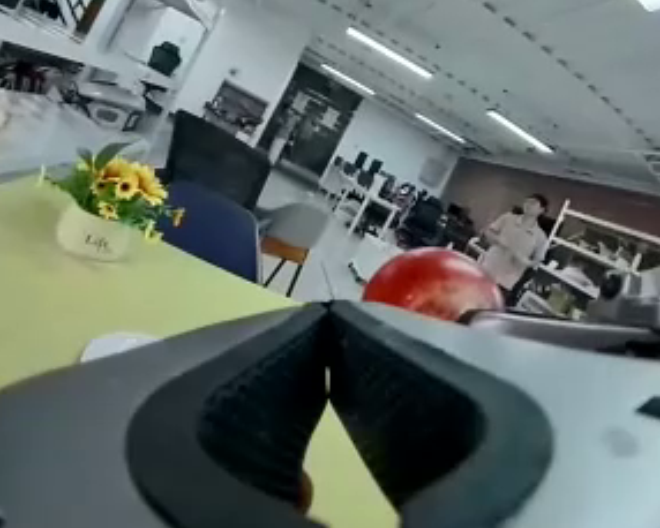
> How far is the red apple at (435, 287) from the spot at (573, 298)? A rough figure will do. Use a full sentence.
The red apple at (435, 287) and the spot at (573, 298) are 448 centimetres apart.
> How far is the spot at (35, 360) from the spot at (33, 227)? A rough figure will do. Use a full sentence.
The spot at (35, 360) and the spot at (33, 227) are 28 centimetres apart.
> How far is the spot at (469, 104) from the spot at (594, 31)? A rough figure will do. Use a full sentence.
The spot at (469, 104) and the spot at (594, 31) are 230 centimetres apart.
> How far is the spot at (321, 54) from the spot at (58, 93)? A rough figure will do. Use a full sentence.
The spot at (321, 54) and the spot at (58, 93) are 358 centimetres apart.
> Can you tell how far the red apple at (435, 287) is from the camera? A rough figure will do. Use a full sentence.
The distance between the lens and the red apple at (435, 287) is 18 centimetres.
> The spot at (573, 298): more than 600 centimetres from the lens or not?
no
